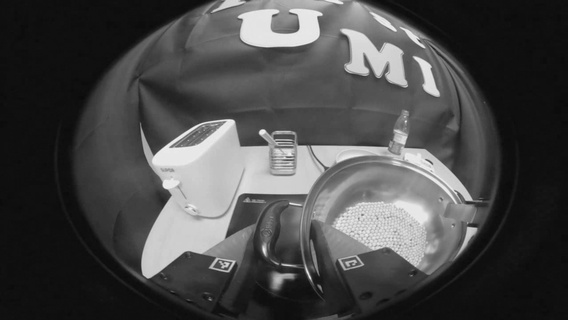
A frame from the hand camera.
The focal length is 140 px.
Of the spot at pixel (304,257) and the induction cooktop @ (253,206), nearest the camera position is the spot at pixel (304,257).
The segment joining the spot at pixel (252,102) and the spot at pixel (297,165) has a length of 31 cm.
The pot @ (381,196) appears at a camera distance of 22 cm.
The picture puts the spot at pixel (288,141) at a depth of 42 cm.
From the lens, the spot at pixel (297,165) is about 46 cm away.
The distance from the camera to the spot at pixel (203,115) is 47 cm.
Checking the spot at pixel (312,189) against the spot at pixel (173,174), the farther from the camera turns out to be the spot at pixel (173,174).
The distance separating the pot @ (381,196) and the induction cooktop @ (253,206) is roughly 25 cm.
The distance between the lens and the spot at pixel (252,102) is 47 cm.
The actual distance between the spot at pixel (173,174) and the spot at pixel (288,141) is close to 32 cm.
